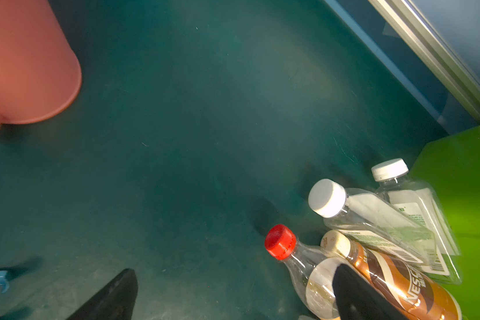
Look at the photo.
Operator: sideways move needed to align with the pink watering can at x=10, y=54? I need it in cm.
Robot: 13.2 cm left
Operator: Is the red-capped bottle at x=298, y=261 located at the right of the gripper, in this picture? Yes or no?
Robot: yes
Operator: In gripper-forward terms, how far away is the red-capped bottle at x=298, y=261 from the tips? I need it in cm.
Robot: approx. 6.6 cm
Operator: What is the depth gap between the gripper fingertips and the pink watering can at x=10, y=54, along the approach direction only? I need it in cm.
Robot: approx. 7.3 cm
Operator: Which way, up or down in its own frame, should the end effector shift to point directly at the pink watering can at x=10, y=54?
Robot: up
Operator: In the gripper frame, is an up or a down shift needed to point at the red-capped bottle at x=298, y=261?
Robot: down
